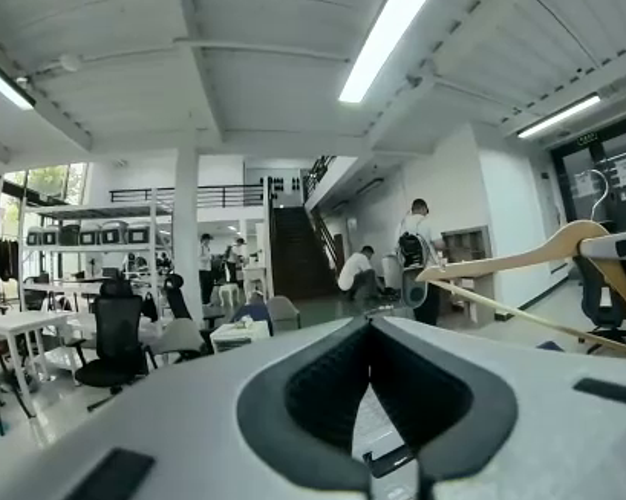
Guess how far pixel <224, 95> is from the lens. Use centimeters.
199
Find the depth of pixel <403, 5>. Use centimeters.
71
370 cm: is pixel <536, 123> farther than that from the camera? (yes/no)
No
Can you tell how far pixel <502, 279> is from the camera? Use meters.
2.37
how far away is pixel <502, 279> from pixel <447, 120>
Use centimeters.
230
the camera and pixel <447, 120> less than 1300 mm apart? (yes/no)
No
